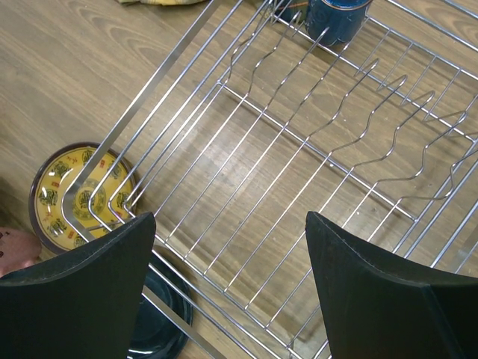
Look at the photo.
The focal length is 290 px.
(1) the yellow patterned plate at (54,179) less than 700 millimeters from the end effector fingertips
A: Yes
B: No
Solution: A: Yes
(2) Relative to where the hand is now, is the rack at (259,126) left or right?
A: right
B: left
Solution: A: right
(3) How far does the hand need to go straight ahead to be even with the rack?
A: 146 millimeters
B: 213 millimeters
Solution: B: 213 millimeters
